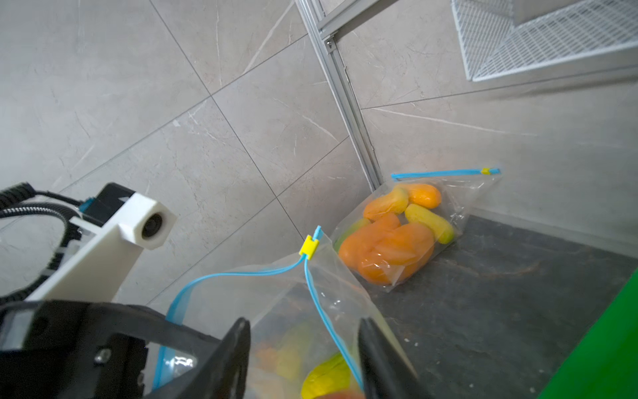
- the mango at pixel <417, 213> forward offset from fingertips along the approach axis: 14 inches.
- side shift to align with the mango at pixel <417, 213>: 9 inches to the right.
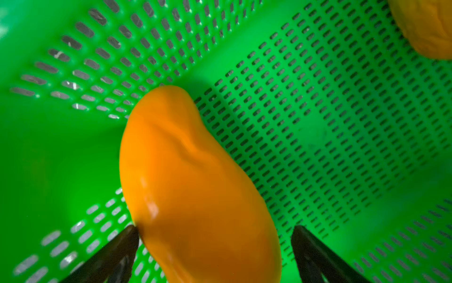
- the green tray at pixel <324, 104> forward offset from fingertips along the approach axis: 3 inches.
- side shift to align with the green tray: 4 inches to the right.
